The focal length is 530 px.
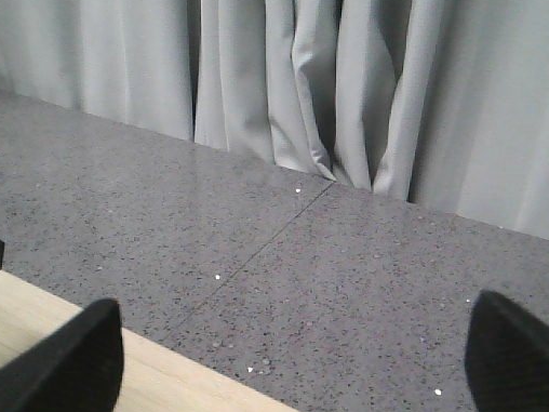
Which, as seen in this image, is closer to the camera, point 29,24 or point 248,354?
point 248,354

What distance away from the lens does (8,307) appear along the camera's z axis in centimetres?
35.8

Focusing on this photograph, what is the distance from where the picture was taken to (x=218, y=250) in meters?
0.468

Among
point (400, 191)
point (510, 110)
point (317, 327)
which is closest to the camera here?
point (317, 327)

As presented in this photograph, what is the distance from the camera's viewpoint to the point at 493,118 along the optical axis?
0.529 m

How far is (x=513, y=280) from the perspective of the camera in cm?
45.2

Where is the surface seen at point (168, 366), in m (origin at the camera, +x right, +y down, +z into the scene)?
(-0.062, 0.094, 0.320)

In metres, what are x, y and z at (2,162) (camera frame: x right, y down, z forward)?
(-0.296, -0.048, 0.599)

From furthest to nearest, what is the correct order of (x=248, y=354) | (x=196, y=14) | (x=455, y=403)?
(x=196, y=14) → (x=248, y=354) → (x=455, y=403)

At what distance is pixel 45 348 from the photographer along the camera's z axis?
93 mm

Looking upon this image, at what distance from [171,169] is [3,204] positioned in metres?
0.170

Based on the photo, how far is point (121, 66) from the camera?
0.708m

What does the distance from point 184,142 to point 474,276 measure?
0.399 metres

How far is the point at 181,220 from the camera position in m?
0.509

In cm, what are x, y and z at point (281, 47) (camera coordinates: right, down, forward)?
(0.7, -16.8, 55.7)

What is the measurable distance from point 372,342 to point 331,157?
28.3 centimetres

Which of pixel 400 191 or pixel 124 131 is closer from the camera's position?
pixel 400 191

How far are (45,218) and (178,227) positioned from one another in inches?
4.69

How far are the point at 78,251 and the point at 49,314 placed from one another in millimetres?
105

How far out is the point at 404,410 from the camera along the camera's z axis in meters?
0.323

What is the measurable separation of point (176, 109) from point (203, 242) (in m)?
0.265

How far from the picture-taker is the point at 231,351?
0.359 meters

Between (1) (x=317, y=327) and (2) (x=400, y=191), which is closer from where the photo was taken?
(1) (x=317, y=327)
